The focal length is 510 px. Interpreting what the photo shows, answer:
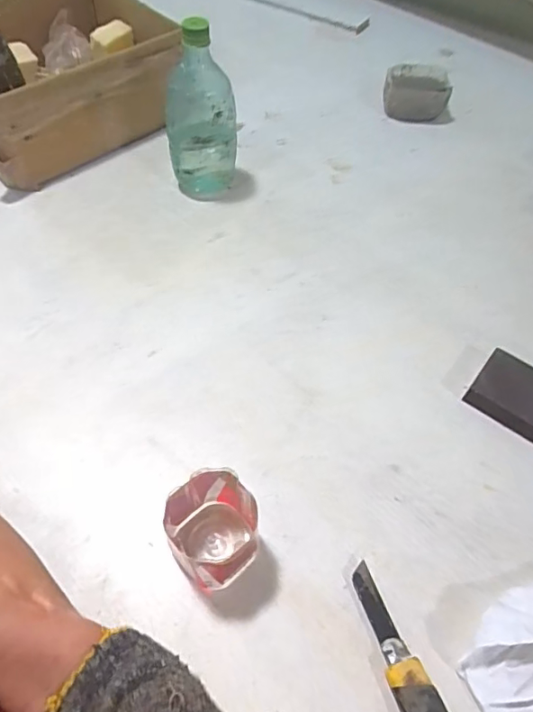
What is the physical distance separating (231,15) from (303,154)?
1.441 ft

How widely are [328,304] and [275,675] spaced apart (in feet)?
1.248

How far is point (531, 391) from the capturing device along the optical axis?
529mm

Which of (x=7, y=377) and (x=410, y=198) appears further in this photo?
(x=410, y=198)

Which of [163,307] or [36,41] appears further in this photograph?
[36,41]

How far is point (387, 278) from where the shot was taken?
638mm

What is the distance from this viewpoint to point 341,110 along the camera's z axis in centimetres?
85.4

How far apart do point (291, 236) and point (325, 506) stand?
0.357 meters

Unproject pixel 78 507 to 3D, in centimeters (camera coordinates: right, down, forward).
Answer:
(-16.8, 13.6, 45.7)

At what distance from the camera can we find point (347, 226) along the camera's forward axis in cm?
67.7

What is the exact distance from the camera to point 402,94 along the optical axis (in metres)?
0.842

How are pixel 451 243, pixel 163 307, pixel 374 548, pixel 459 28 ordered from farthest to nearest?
pixel 459 28, pixel 451 243, pixel 163 307, pixel 374 548

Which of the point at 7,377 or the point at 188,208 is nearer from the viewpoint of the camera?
the point at 7,377

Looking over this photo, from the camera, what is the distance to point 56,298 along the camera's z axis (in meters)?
0.586

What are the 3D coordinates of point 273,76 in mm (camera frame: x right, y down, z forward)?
(12, -490, 894)

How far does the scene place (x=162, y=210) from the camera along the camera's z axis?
684 mm

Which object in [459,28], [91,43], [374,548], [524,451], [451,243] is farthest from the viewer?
[459,28]

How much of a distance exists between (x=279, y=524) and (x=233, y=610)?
80 millimetres

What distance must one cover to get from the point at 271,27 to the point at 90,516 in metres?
0.943

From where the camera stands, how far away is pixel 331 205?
27.56 inches

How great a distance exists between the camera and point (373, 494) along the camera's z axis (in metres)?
0.480

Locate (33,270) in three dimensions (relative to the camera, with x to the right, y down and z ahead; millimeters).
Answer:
(-276, -101, 606)

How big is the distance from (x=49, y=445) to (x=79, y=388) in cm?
6.5
